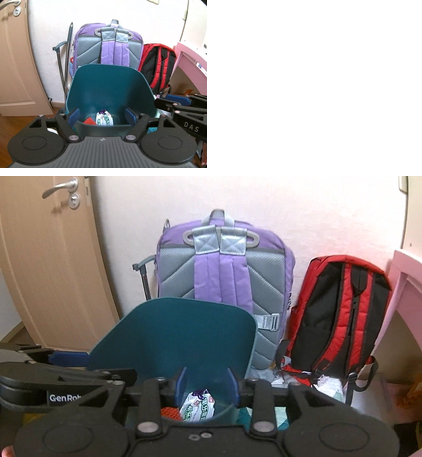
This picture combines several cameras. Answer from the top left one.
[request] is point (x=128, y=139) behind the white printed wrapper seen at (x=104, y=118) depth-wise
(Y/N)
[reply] N
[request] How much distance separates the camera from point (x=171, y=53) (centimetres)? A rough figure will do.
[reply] 48 cm
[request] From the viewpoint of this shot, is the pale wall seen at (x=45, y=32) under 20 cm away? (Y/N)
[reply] N
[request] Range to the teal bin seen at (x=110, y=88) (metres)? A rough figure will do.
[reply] 0.39 m
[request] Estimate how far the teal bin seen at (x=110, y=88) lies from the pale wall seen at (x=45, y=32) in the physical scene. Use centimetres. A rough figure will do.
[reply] 50 cm
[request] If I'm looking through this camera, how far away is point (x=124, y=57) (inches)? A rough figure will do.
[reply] 15 in
